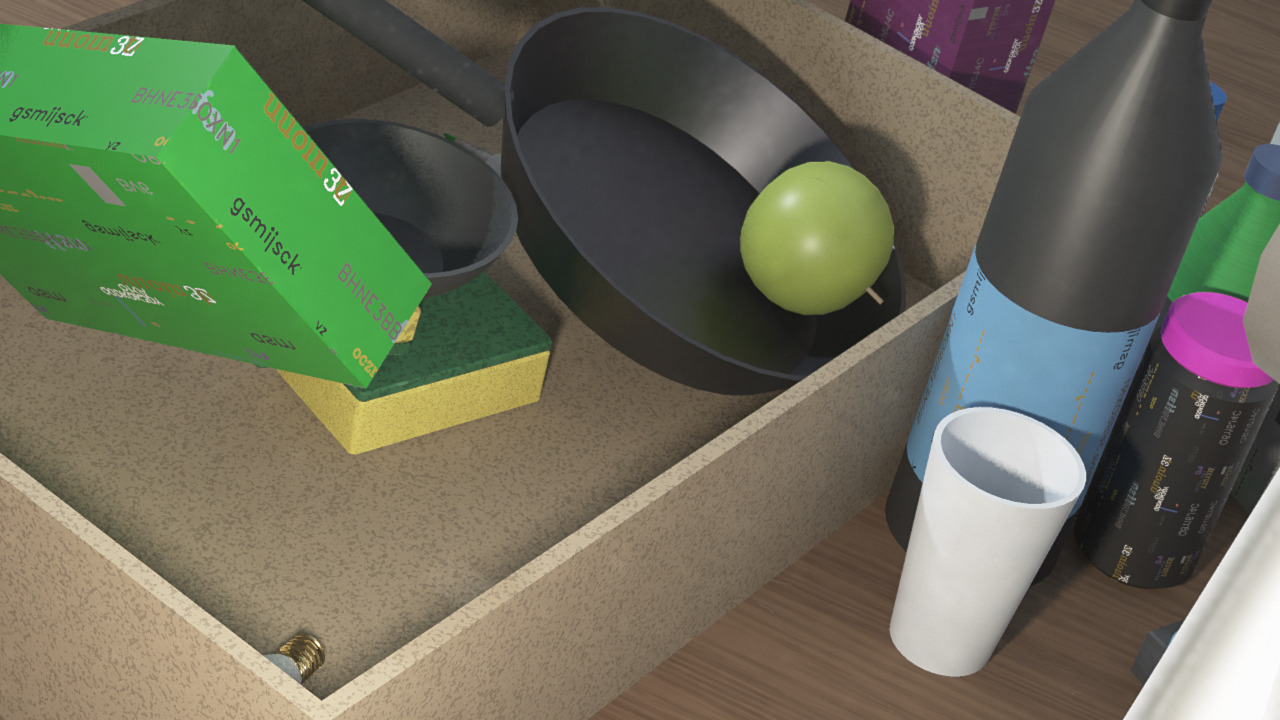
- Measure how far the spot at <19, 13> and the sponge near <439, 372> are from each other.
1: 20 cm
2: 42 cm
- 2
- what is distance of the jar near <1175, 446> to the camera
1: 110 cm
2: 203 cm
- 1
- Depth reading at the box near <188, 208>?
1: 28 cm
2: 88 cm
3: 16 cm
4: 50 cm
- 2
